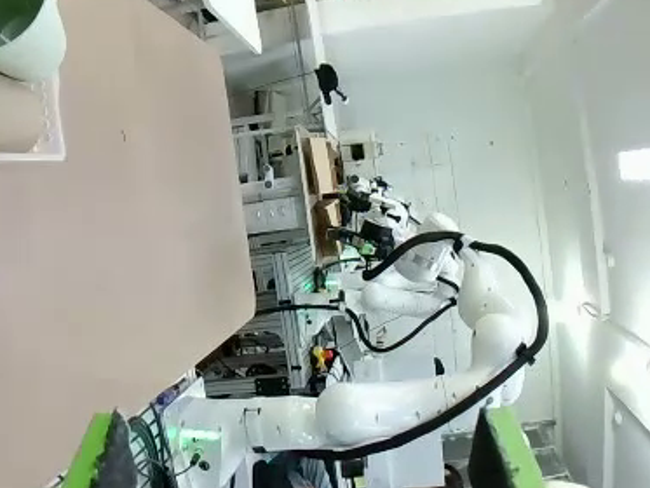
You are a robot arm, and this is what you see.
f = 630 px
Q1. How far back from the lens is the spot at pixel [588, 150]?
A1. 384.8cm.

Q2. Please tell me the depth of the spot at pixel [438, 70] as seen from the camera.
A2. 494.1cm.

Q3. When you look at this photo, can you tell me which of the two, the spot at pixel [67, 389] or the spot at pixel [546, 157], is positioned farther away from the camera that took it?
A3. The spot at pixel [546, 157].

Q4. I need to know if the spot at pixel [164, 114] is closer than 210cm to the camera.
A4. Yes.

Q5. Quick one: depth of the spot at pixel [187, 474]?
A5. 116.3cm.

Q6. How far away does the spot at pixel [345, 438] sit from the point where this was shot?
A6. 113.2cm.

